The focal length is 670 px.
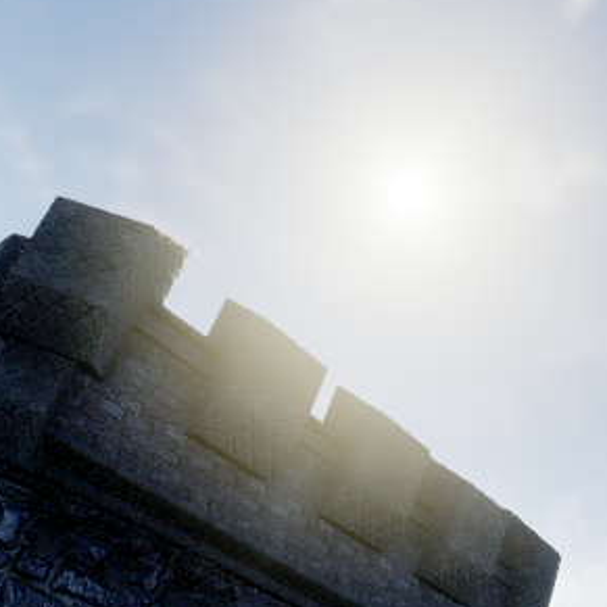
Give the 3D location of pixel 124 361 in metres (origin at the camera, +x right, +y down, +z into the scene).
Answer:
(-2.21, 0.75, 8.04)

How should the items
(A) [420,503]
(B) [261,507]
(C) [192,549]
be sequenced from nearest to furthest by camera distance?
(C) [192,549] < (B) [261,507] < (A) [420,503]

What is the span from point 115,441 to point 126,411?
0.38 m

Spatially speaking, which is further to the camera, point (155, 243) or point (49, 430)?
point (155, 243)

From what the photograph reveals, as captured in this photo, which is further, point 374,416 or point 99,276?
point 374,416

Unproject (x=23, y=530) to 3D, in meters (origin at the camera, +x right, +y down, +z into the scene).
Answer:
(-3.32, 2.71, 7.38)

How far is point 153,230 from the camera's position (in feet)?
26.1

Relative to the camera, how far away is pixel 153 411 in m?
8.19

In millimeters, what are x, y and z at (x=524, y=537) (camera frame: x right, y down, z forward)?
(4348, 4676, 12978)

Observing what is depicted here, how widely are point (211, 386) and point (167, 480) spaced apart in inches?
53.3

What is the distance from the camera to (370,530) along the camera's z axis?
988cm

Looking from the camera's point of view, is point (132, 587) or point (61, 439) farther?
point (132, 587)

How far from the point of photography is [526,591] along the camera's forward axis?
12.5m

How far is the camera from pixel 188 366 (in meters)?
8.58

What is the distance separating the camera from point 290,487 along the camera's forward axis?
9435mm

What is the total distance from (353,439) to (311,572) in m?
2.10

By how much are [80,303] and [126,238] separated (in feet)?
3.13

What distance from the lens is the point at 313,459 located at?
32.1 feet

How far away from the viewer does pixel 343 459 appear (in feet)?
32.7

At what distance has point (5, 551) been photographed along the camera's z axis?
721 cm

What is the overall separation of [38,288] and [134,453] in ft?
7.42

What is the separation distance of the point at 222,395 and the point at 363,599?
173 inches

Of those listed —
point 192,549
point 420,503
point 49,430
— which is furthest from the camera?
point 420,503
